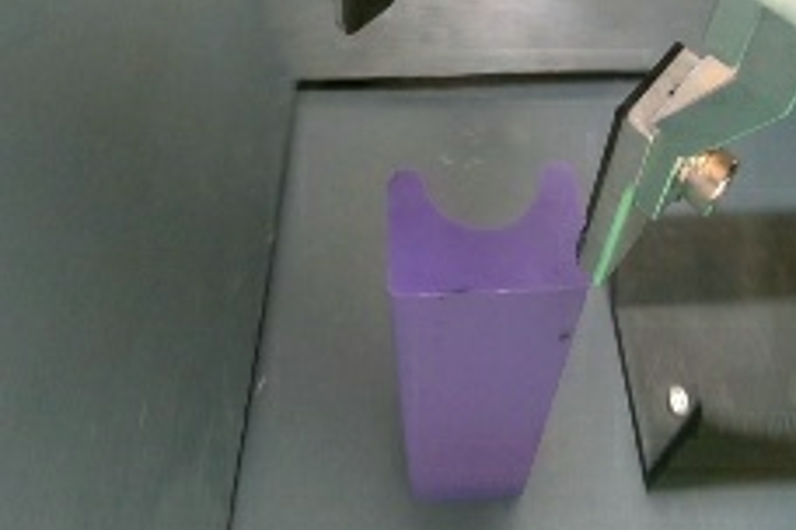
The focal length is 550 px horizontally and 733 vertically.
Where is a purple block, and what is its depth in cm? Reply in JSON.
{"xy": [487, 319], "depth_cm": 16.4}
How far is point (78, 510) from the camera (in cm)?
21.5
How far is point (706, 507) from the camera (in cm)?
27.1
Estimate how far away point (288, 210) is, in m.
0.355
